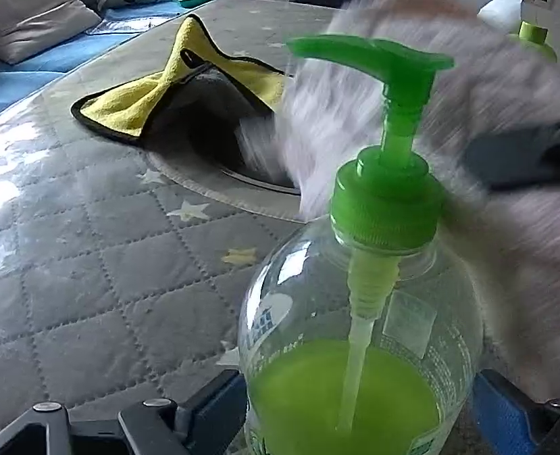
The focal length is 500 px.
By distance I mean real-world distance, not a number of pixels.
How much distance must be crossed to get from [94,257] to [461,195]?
0.238 metres

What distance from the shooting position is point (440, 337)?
0.120 metres

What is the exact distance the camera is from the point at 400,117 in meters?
0.100

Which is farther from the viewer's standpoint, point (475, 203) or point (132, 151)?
point (132, 151)

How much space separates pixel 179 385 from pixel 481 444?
0.477ft

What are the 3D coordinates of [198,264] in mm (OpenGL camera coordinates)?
(-50, -22, -301)

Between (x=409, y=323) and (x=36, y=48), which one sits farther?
(x=36, y=48)

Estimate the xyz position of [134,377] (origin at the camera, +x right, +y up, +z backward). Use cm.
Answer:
(-7.3, -7.1, -23.1)

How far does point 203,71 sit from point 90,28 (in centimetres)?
189.8

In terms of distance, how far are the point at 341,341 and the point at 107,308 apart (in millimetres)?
185

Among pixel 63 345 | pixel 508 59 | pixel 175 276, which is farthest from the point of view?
pixel 175 276

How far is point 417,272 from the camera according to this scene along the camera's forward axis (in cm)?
11.7

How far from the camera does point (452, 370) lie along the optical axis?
0.122 metres

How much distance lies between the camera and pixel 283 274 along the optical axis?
130 mm

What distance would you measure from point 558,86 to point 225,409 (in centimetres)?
13.4

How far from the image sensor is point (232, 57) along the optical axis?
59.2 centimetres

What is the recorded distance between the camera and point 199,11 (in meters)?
0.868

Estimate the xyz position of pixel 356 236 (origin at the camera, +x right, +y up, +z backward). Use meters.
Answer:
(0.017, -0.002, -0.112)

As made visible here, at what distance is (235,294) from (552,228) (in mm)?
194

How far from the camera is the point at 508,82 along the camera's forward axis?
14.0 cm

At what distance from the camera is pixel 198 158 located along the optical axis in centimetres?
40.8

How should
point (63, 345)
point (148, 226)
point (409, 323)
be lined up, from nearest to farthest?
point (409, 323) < point (63, 345) < point (148, 226)

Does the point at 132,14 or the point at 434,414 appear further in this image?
the point at 132,14
